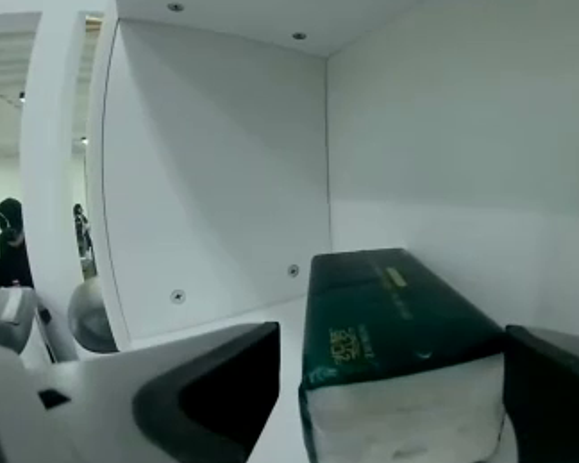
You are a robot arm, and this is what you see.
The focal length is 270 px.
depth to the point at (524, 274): 13 cm
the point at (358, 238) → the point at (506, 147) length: 18 cm
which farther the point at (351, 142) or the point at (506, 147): The point at (351, 142)
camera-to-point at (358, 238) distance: 29 cm
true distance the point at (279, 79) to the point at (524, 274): 30 cm
